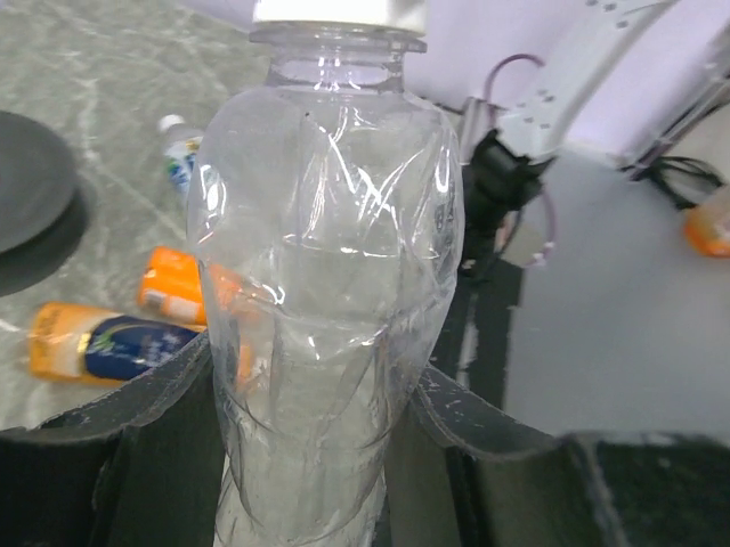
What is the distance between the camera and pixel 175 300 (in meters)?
0.455

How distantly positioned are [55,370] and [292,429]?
1.267 feet

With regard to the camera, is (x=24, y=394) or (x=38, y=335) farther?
(x=24, y=394)

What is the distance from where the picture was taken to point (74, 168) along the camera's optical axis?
1.581 ft

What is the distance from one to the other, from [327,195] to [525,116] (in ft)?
1.675

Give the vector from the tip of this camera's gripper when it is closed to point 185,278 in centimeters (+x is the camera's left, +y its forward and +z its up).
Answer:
(15.5, 31.0, 1.4)

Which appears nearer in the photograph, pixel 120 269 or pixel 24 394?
pixel 24 394

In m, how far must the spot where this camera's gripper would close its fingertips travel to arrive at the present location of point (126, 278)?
0.425

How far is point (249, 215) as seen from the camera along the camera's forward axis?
0.087m

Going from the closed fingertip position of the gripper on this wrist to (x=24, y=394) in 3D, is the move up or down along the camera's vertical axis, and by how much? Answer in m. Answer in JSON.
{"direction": "down", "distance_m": 0.089}

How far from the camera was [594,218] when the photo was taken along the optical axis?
0.769 m

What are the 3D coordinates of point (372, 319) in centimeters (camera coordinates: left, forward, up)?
(-0.1, 8.8, -0.8)

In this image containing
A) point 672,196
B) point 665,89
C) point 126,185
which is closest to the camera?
point 126,185

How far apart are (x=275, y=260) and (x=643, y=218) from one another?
0.853 m

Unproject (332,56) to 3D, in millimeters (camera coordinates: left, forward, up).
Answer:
(6, 90, 40)

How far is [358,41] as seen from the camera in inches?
3.48

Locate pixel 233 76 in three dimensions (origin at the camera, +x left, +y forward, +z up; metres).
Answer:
(0.201, 0.735, 0.299)

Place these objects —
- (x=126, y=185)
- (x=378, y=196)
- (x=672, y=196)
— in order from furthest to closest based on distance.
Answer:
(x=672, y=196)
(x=126, y=185)
(x=378, y=196)

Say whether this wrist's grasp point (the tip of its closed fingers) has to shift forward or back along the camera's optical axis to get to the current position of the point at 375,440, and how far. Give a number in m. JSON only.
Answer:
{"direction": "back", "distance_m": 0.045}

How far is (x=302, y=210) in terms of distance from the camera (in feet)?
0.277

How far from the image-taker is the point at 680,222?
32.49 inches

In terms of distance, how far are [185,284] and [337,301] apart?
1.332 ft

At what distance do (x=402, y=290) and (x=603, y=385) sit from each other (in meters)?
0.589

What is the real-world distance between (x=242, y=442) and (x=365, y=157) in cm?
6.4

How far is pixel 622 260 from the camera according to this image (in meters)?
0.731

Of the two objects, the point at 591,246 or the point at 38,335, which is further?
the point at 591,246

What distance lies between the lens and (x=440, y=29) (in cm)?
79.0
